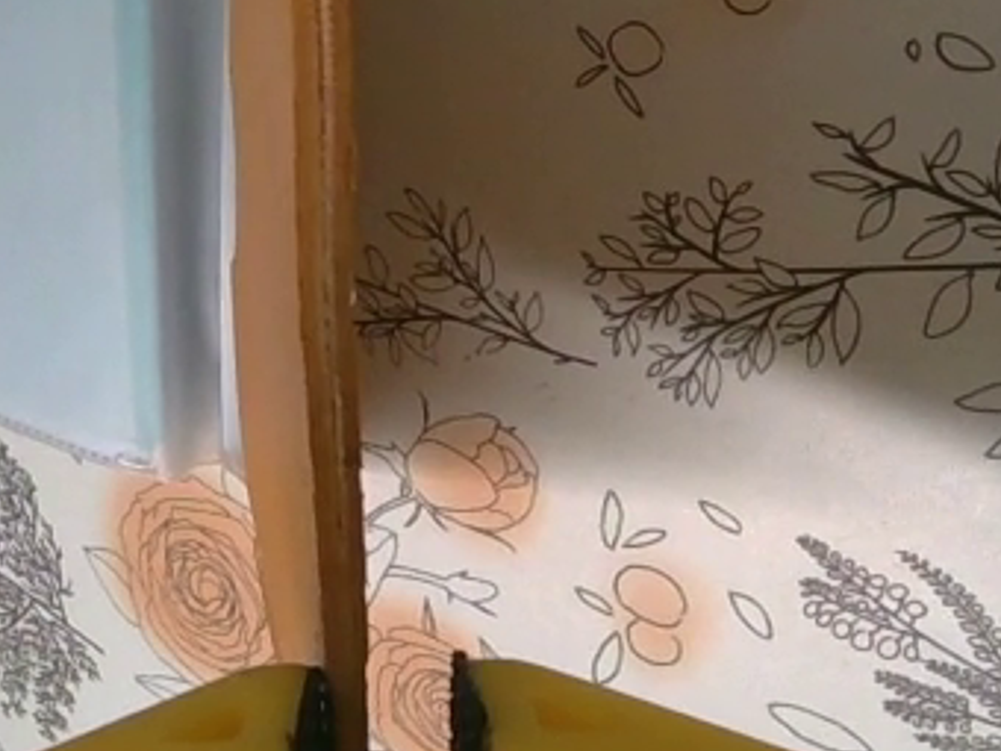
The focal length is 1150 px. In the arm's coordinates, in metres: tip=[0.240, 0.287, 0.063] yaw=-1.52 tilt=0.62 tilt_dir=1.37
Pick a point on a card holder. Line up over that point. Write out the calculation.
Card holder: pixel (10, 69)
Going straight down, the gripper lands at: (632, 476)
Error right in the image: about -0.080 m
Error up in the image: about 0.045 m
Image right, in the arm's axes = (cos(yaw), sin(yaw)) = (cos(-1.52), sin(-1.52)) = (0.051, -0.999)
Image up, in the arm's axes = (-sin(yaw), cos(yaw)) = (0.999, 0.051)
Move = error right * image right + error up * image up = -0.080 * (0.051, -0.999) + 0.045 * (0.999, 0.051) = (0.041, 0.082) m
Goal = tip + move = (0.240, 0.287) + (0.041, 0.082) = (0.281, 0.369) m
Length of the move = sqrt(0.041^2 + 0.082^2) = 0.092 m
Lined up before moving (within 0.02 m)? 0.092 >= 0.02, so no
